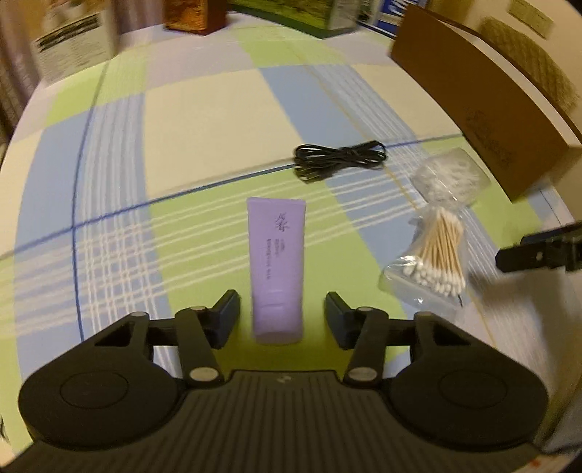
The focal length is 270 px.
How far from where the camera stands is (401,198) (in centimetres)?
22.8

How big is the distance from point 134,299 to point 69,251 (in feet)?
0.245

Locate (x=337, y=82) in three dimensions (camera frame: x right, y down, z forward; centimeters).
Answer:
(6.9, -19.3, 31.1)

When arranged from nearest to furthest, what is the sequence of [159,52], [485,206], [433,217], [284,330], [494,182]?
[284,330] < [433,217] < [485,206] < [494,182] < [159,52]

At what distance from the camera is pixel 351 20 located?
1.302ft

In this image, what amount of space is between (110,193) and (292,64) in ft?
0.928

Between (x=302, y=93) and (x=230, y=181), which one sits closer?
(x=230, y=181)

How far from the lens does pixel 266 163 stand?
0.226 meters

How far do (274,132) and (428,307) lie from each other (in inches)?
7.99

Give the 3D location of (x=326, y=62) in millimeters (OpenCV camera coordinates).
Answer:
(62, -245, 339)

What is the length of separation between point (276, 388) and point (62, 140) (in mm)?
320

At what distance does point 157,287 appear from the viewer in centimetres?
16.3

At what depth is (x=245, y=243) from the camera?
187 mm

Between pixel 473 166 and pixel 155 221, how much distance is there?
1.022 feet

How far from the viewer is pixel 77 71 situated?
0.278m

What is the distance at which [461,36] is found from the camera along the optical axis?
9.34 inches

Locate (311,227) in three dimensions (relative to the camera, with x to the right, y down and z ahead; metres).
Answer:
(0.020, -0.002, 0.201)

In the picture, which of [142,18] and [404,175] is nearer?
[404,175]

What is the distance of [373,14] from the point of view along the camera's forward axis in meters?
0.439

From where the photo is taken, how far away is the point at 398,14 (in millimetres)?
404

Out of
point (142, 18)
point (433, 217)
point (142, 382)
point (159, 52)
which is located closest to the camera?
point (142, 382)

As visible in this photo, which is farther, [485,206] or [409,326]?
[485,206]

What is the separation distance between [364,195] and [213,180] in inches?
5.00
